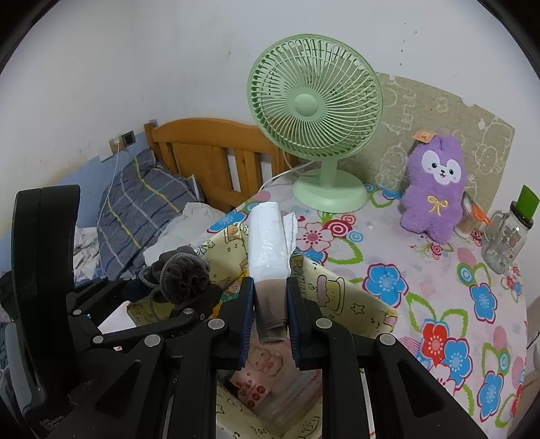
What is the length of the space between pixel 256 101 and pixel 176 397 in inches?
14.59

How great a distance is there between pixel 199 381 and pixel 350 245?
0.326 meters

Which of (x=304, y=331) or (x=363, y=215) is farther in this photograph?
(x=363, y=215)

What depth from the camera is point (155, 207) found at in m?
0.759

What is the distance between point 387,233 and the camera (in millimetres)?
345

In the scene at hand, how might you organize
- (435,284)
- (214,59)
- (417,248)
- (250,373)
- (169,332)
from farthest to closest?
(214,59) → (417,248) → (435,284) → (250,373) → (169,332)

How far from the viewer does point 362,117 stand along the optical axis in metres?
0.241

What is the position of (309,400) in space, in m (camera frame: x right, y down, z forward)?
(0.034, 0.141, 0.128)

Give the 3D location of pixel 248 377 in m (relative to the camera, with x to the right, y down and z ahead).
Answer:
(-0.020, 0.143, 0.166)

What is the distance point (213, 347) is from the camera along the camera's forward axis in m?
0.070

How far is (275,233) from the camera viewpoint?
0.138 m

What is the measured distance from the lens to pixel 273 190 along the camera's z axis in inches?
18.87

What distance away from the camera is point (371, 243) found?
0.331 meters

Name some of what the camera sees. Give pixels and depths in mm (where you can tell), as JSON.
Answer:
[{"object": "white roll", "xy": [270, 243], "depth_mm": 134}, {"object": "floral tablecloth", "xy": [439, 304], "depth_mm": 221}, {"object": "glass jar", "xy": [506, 236]}, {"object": "purple plush", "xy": [434, 189], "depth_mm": 285}, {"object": "fan", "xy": [314, 105], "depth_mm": 245}]

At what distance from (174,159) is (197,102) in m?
0.435

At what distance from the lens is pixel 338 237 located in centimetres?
34.8

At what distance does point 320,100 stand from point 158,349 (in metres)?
0.307

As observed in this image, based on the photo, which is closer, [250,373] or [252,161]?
[250,373]
